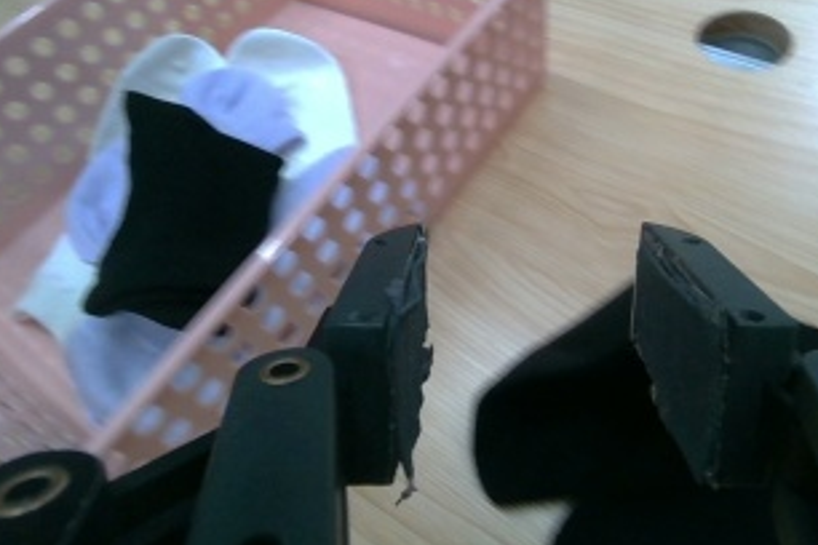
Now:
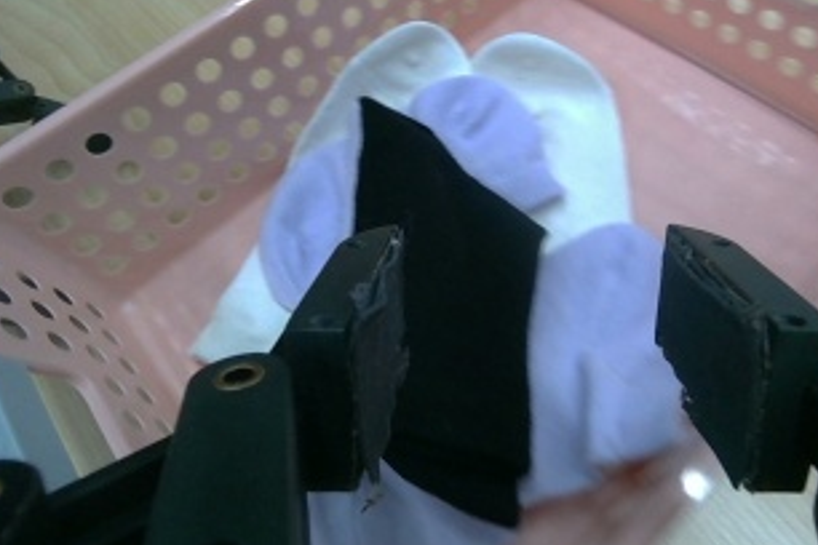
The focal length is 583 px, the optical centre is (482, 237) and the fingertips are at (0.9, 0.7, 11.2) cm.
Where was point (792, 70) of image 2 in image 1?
[458, 18]
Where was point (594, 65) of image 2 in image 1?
[321, 44]
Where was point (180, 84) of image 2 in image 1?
out of view
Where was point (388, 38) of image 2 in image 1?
[153, 51]
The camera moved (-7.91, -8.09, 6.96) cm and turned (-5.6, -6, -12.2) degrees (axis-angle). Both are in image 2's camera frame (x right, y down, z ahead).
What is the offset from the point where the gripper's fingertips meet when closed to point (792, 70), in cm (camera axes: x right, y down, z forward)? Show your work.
Match in image 1: (458, 18)
Lens distortion: small
Without the rotation = (458, 18) rotated by (5.6, 6, 12.2) degrees = (574, -44)
Disparity in x = 574 - 792 = -218 px
Pixels from centre = 574 - 482 = 92 px
Depth = (focal length * move right - pixels from centre * move ahead) / disparity = (583 * (-7.91) - 92 * 6.96) / (-218) = (-4611.53 - 640.32) / (-218) = -5251.85 / (-218) = 24.1 cm
Right of the camera = (x - centre x) * depth / focal length = (792 - 482) * 24.1 / 583 = 12.8 cm
Down from the camera = (y - centre y) * depth / focal length = (70 - 237) * 24.1 / 583 = -6.9 cm
Offset = (right, down, depth) - fingertips = (12.8, -6.9, 24.1) - (0.9, 0.7, 11.2) = (11.9, -7.6, 12.9) cm
Would closing now pinch that exact spot? no
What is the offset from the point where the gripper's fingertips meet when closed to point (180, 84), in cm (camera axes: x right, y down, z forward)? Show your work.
Match in image 1: out of view, so can't triangulate
Depth by eye: about 20.6 cm
Right of the camera: about -10.8 cm
Down from the camera: about -5.5 cm
Offset = (right, down, depth) - fingertips = (-10.8, -5.5, 20.6) - (0.9, 0.7, 11.2) = (-11.7, -6.2, 9.4) cm
Would closing now pinch that exact spot? no
